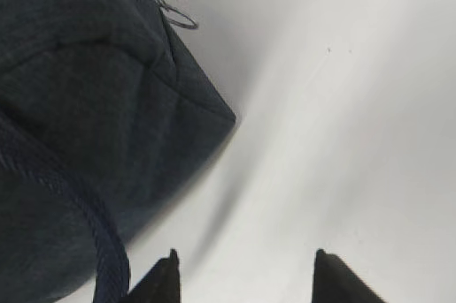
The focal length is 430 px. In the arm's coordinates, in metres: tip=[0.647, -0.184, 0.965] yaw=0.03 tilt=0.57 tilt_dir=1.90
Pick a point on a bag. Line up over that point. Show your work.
Bag: pixel (53, 132)
Spot straight below the gripper: (288, 263)
Error right in the picture ~ -0.070 m
Error up in the picture ~ 0.052 m
Picture right, in the arm's axes = (cos(yaw), sin(yaw)) = (cos(0.03), sin(0.03)) = (1.000, 0.030)
Picture up, in the arm's axes = (-sin(yaw), cos(yaw)) = (-0.030, 1.000)
Move = error right * picture right + error up * picture up = -0.070 * (1.000, 0.030) + 0.052 * (-0.030, 1.000) = (-0.072, 0.050) m
New position = tip + move = (0.647, -0.184) + (-0.072, 0.050) = (0.575, -0.134) m
Length of the move = sqrt((-0.072)**2 + 0.050**2) = 0.088 m
Lined up already (within 0.02 m)? 0.088 >= 0.02, so no
